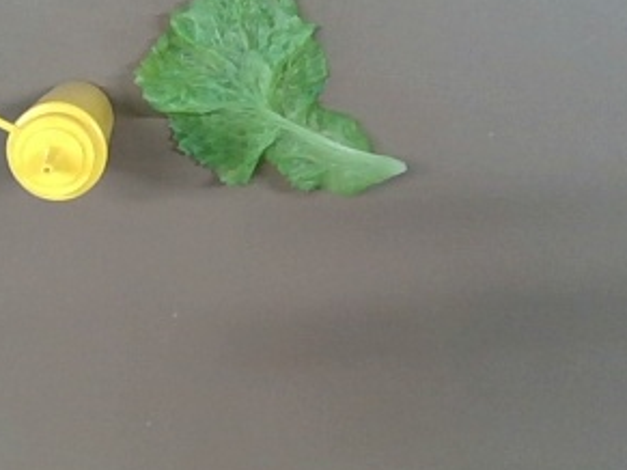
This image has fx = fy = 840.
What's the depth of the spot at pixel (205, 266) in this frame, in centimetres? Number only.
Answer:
55.9
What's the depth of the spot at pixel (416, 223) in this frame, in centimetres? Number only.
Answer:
57.9
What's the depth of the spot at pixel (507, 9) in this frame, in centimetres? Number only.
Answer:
55.3
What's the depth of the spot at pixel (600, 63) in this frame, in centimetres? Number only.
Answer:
57.5
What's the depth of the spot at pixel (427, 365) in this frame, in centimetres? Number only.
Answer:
60.8
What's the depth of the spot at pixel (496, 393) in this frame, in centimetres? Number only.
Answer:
62.4
